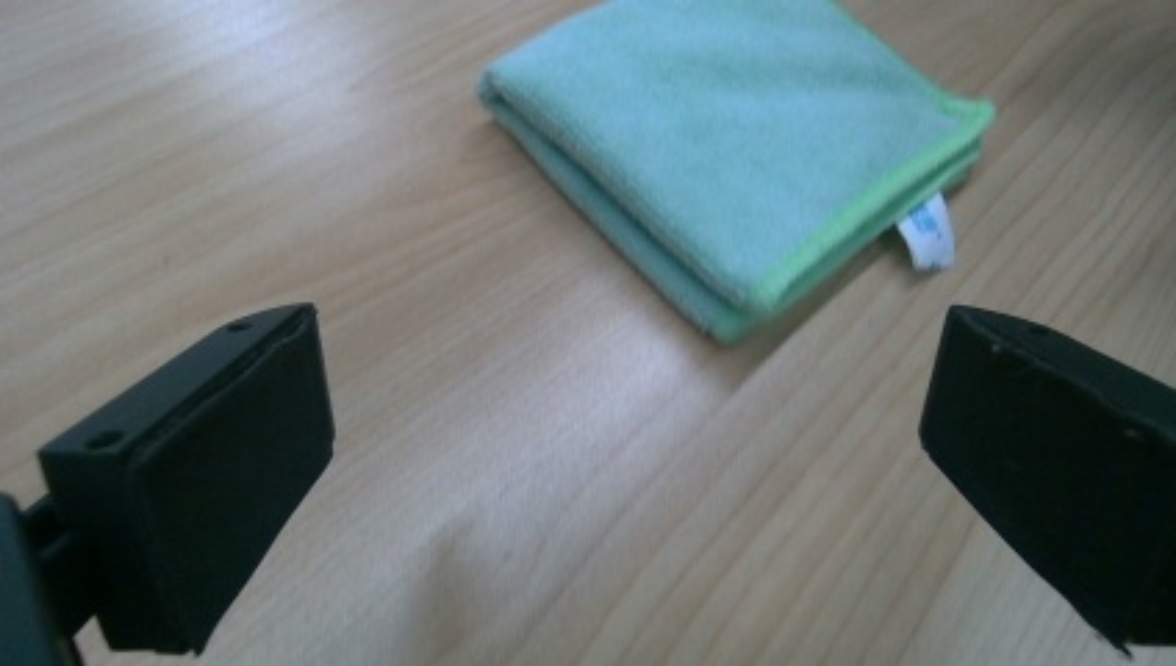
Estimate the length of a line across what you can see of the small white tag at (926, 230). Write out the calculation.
Actual size ≈ 2.0 cm
Endpoints: (919, 207), (940, 270)
Size in the image = √((940 − 919)² + (270 − 207)²) = 66 px
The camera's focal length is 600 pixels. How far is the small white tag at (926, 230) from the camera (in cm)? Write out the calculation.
Depth = focal length × actual size / size in the image = 600 × 2.0 / 66 = 18.2 cm
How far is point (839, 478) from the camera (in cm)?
15.0
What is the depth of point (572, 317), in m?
0.171
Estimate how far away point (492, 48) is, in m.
0.228
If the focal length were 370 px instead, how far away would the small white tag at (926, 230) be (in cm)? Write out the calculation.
Depth = focal length × actual size / size in the image = 370 × 2.0 / 66 = 11.2 cm
